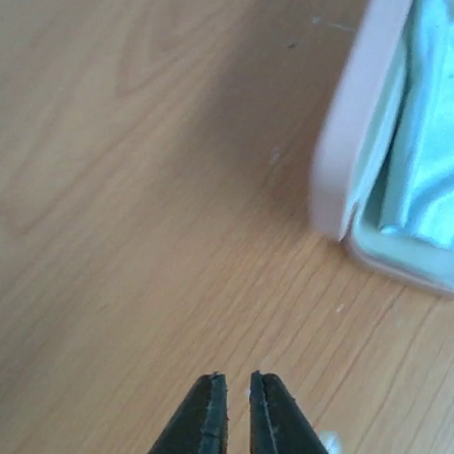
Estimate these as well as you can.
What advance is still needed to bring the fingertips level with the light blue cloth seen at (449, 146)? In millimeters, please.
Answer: Roughly 155 millimeters.
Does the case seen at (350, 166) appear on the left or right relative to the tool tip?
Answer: From what I can see, right.
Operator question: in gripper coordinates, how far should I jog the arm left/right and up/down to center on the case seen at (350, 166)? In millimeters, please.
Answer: The gripper should go 36 millimeters right and 30 millimeters up.
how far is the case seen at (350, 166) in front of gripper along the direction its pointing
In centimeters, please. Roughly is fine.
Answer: About 7 centimeters along the axis.
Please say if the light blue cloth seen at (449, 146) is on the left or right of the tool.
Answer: Right, judging by the image.
